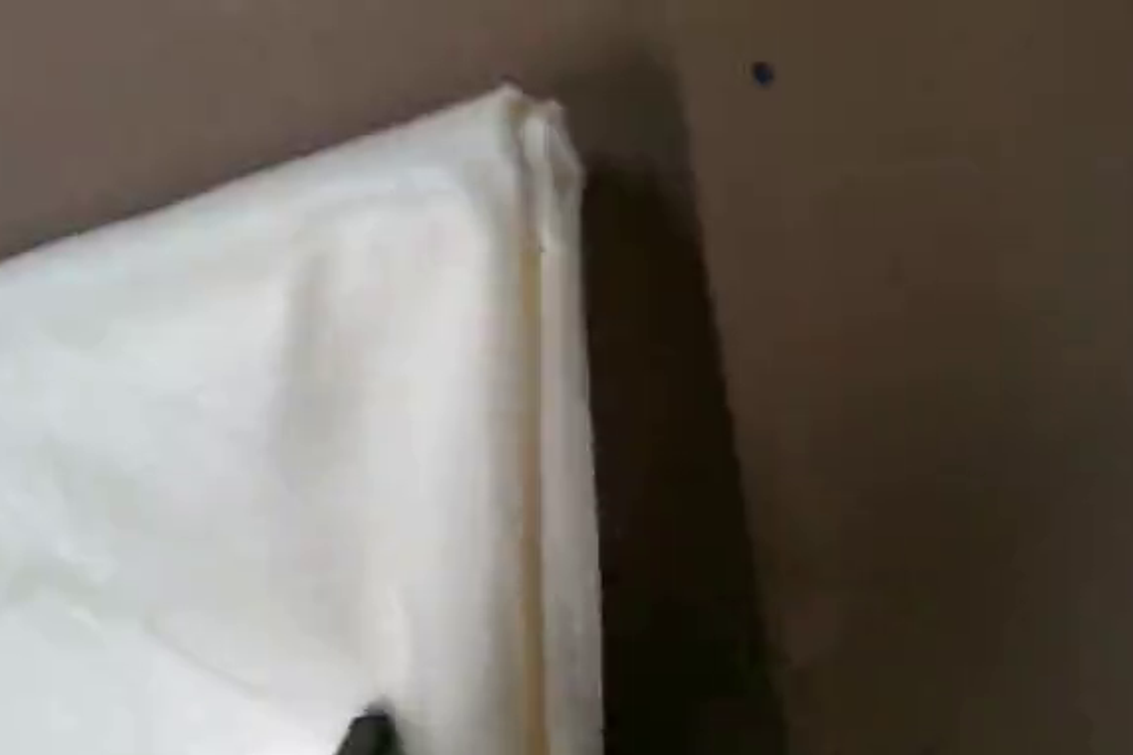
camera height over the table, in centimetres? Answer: The lens's height over the table is 12.0 cm.
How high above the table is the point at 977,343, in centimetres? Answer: The point at 977,343 is 0.0 cm above the table.
